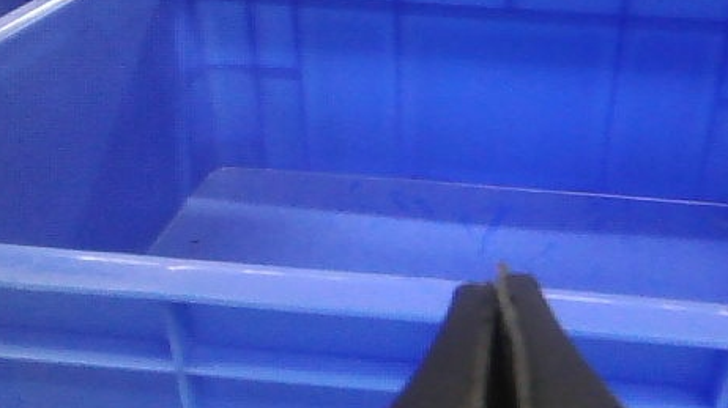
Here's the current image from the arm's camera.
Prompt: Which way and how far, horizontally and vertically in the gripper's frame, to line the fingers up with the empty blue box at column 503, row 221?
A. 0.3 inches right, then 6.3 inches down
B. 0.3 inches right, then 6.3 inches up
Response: A

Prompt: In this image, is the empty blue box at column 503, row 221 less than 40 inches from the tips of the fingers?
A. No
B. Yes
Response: B

